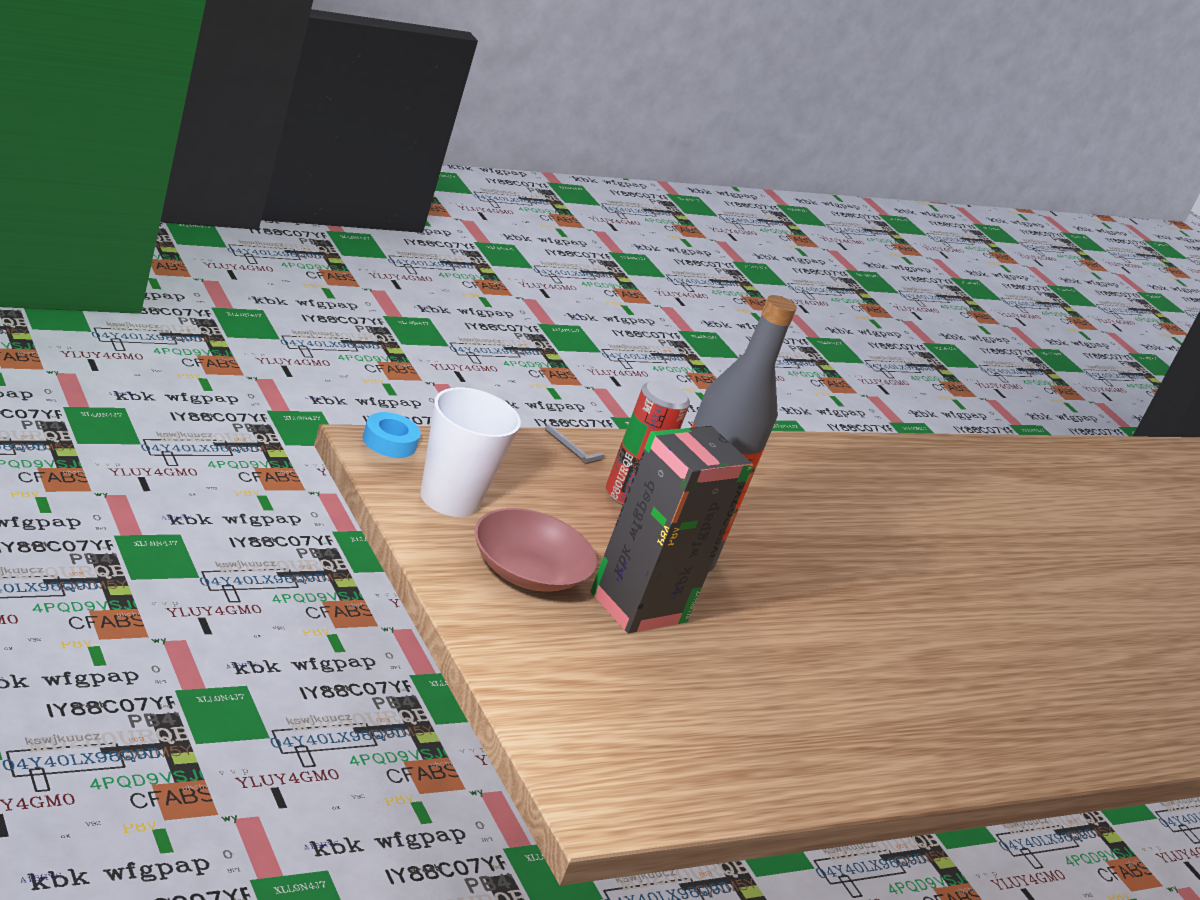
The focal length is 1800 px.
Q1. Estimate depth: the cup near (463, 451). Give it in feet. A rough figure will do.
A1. The camera is 6 ft from the cup near (463, 451).

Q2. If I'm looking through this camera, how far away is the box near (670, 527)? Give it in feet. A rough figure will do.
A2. It's about 5 ft away.

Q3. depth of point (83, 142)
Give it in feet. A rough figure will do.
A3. Somewhere near 11 ft.

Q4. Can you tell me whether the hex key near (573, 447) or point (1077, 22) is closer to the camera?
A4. The hex key near (573, 447) is closer to the camera.

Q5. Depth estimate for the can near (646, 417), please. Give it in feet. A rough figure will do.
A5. 6 ft, roughly.

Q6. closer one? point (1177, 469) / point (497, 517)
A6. It looks like point (497, 517) is nearer.

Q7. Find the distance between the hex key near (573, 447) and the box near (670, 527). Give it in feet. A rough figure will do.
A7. The distance is about 1 ft.

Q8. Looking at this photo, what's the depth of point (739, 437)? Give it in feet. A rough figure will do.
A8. About 6 ft from the camera.

